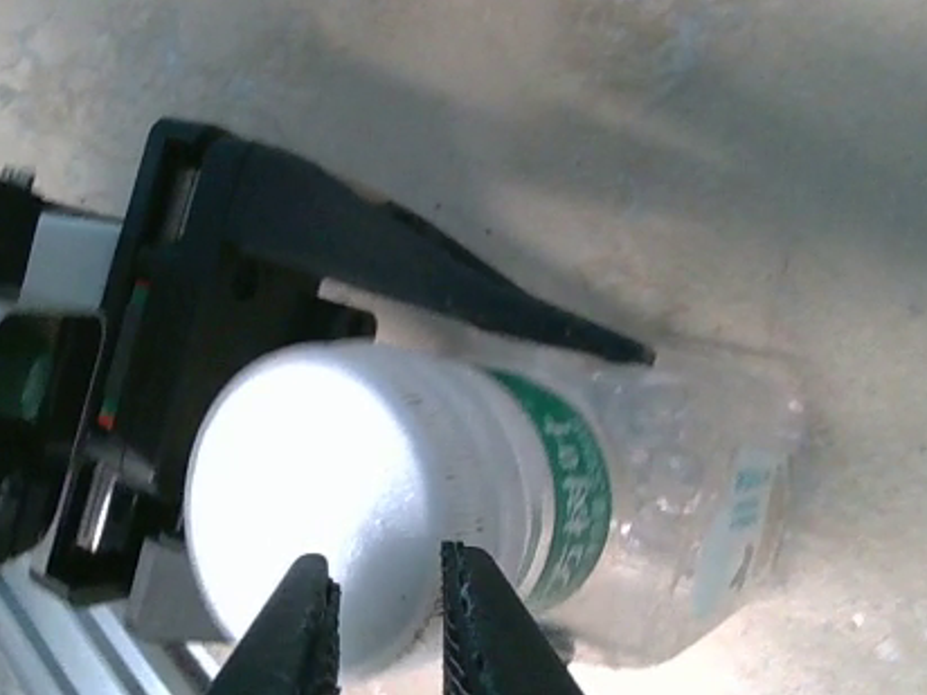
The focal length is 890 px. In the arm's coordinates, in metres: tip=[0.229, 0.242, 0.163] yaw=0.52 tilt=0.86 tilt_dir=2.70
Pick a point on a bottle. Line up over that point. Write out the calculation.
Bottle: at (658, 486)
Spot straight below the gripper: (391, 598)
Offset right in the image ≈ 0.008 m
Offset up in the image ≈ 0.010 m
Image right, in the arm's axes = (cos(yaw), sin(yaw)) = (cos(0.52), sin(0.52)) = (0.868, 0.497)
Image up, in the arm's axes = (-sin(yaw), cos(yaw)) = (-0.497, 0.868)
Move = offset right * image right + offset up * image up = 0.008 * (0.868, 0.497) + 0.010 * (-0.497, 0.868) = (0.002, 0.013) m
Target = tip + move = (0.229, 0.242) + (0.002, 0.013) = (0.231, 0.255) m
Length of the move = sqrt(0.002^2 + 0.013^2) = 0.013 m
Lined up before the move (within 0.02 m)? 0.013 < 0.02, so yes
